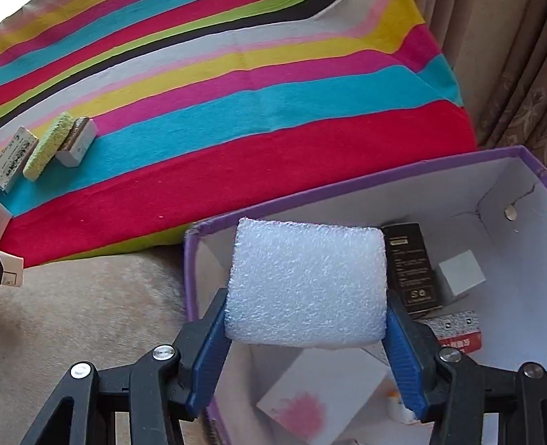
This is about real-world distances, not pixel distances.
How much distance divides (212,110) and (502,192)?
30.8 centimetres

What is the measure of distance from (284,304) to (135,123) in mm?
254

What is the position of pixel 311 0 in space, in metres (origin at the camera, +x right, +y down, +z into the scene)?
(0.049, -0.337, 0.365)

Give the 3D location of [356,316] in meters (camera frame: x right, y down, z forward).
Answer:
(0.028, 0.033, 0.098)

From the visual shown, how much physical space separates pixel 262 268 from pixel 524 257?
0.295 m

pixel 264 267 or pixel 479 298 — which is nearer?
pixel 264 267

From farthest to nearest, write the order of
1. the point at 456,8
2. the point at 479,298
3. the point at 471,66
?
the point at 471,66 → the point at 456,8 → the point at 479,298

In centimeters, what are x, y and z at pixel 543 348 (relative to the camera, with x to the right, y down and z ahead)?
(28.2, 14.0, 20.2)

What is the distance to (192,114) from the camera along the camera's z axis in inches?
10.42

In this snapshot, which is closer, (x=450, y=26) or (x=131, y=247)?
(x=131, y=247)

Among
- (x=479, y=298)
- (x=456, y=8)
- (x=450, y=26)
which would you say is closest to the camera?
(x=479, y=298)

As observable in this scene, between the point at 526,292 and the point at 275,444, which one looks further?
the point at 526,292

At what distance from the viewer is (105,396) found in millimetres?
65

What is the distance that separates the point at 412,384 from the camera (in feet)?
0.222

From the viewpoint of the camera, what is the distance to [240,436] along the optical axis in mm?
152

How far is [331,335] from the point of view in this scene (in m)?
0.097

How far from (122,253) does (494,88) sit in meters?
1.031

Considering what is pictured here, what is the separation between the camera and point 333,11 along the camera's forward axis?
0.343 metres

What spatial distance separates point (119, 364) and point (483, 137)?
3.644 feet

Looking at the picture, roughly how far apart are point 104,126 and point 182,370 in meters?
0.292

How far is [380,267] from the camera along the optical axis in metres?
0.104

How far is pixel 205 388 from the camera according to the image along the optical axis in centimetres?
7.7

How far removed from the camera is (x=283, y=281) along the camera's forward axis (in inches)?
4.23
